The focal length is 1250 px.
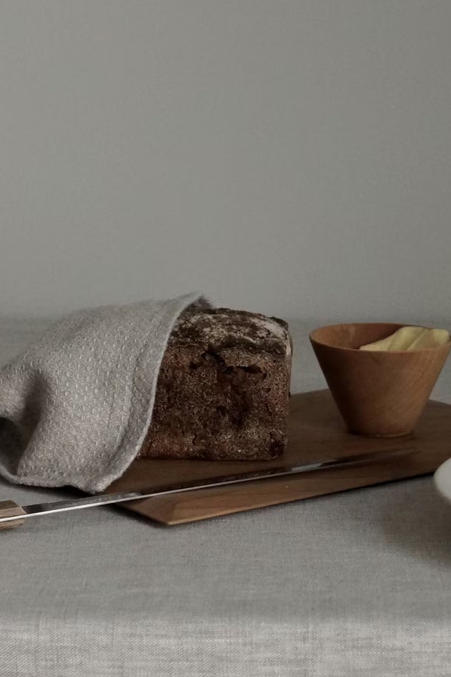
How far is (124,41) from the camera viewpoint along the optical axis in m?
1.59

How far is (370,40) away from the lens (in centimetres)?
160

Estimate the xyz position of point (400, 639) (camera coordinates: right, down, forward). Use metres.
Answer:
(0.09, 0.15, 0.63)

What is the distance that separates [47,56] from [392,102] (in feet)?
1.48

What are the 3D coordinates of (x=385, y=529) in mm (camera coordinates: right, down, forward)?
(97, 115, 772)

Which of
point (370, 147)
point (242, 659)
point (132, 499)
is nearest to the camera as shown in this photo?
point (242, 659)

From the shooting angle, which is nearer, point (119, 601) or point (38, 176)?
point (119, 601)

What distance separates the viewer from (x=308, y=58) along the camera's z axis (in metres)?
1.60

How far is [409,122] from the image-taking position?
1621mm

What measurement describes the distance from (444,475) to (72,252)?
982 millimetres

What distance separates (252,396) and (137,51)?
32.3 inches

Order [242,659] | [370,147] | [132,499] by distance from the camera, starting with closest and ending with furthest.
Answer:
[242,659] → [132,499] → [370,147]

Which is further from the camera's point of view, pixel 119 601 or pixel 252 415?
pixel 252 415

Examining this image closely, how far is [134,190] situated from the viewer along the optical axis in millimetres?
1639

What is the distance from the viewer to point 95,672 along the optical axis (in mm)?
633

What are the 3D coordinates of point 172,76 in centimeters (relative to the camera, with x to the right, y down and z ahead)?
(-7, -34, 160)

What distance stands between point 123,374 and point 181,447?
70 millimetres

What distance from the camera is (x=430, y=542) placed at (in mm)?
745

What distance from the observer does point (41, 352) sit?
36.4 inches

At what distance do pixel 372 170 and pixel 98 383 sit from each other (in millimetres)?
831

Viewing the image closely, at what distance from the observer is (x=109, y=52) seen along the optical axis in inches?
62.8

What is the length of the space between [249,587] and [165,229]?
1018mm

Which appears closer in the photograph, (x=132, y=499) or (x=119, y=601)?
(x=119, y=601)
